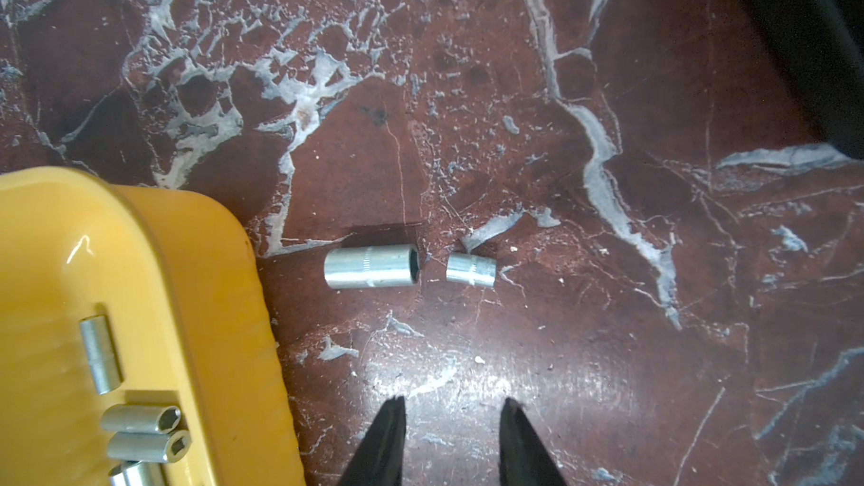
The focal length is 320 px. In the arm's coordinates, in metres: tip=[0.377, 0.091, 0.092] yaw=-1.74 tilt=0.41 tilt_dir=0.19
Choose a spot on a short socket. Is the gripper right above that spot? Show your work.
Short socket: pixel (471, 271)
Going straight down, the gripper lands at: (472, 320)
Offset right in the image: about 0.001 m
Offset up in the image: about 0.029 m
Image right, in the arm's axes = (cos(yaw), sin(yaw)) = (cos(-1.74), sin(-1.74)) = (-0.168, -0.986)
Image up, in the arm's axes = (-sin(yaw), cos(yaw)) = (0.986, -0.168)
Move = offset right * image right + offset up * image up = 0.001 * (-0.168, -0.986) + 0.029 * (0.986, -0.168) = (0.028, -0.006) m
New position = tip + move = (0.377, 0.091) + (0.028, -0.006) = (0.405, 0.085) m
Length of the move = sqrt(0.028^2 + (-0.006)^2) = 0.029 m
Lined up (within 0.02 m)? 0.029 >= 0.02, so no
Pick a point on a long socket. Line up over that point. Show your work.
Long socket: pixel (371, 266)
Going straight down, the gripper lands at: (472, 320)
Offset right in the image: about -0.049 m
Offset up in the image: about 0.030 m
Image right, in the arm's axes = (cos(yaw), sin(yaw)) = (cos(-1.74), sin(-1.74)) = (-0.168, -0.986)
Image up, in the arm's axes = (-sin(yaw), cos(yaw)) = (0.986, -0.168)
Move = offset right * image right + offset up * image up = -0.049 * (-0.168, -0.986) + 0.030 * (0.986, -0.168) = (0.038, 0.043) m
New position = tip + move = (0.377, 0.091) + (0.038, 0.043) = (0.415, 0.134) m
Length of the move = sqrt(0.038^2 + 0.043^2) = 0.057 m
Lined up before the move (within 0.02 m)? 0.057 >= 0.02, so no
